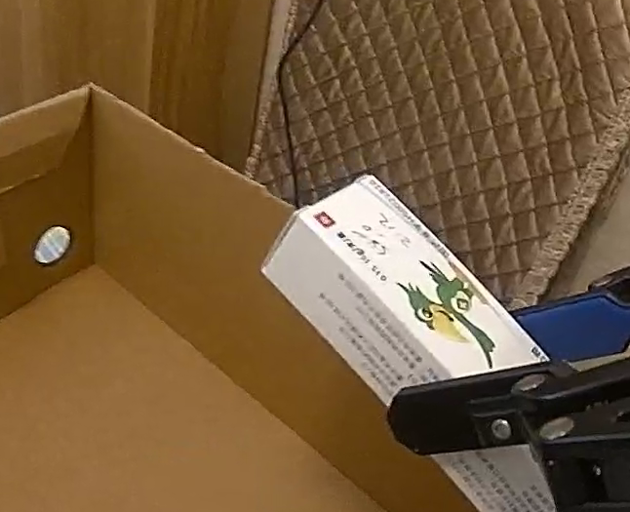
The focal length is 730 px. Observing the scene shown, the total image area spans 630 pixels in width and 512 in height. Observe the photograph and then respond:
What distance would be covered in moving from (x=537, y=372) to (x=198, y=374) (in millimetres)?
275

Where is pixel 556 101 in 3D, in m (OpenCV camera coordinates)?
(0.234, -0.152, 0.666)

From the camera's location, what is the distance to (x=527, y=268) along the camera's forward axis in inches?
28.59

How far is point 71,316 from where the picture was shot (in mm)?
417

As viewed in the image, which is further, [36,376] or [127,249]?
[127,249]

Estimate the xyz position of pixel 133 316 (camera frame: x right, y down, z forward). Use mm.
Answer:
(-109, 36, 428)

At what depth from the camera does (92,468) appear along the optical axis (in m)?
0.34

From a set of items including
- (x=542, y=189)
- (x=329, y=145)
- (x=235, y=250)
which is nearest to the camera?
(x=235, y=250)

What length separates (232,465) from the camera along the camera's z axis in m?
0.36

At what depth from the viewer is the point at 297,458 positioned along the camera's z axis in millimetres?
375

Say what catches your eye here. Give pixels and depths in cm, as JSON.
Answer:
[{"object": "quilted tan cover", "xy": [469, 82], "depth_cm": 72.7}]

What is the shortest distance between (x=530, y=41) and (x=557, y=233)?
0.615 feet

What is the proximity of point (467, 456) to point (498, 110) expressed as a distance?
586mm

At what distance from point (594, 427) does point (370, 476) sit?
0.25 meters

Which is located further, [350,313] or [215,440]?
[215,440]

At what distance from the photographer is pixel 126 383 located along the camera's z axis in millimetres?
389

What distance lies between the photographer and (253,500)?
351 mm

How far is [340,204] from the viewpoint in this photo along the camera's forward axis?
0.21 m
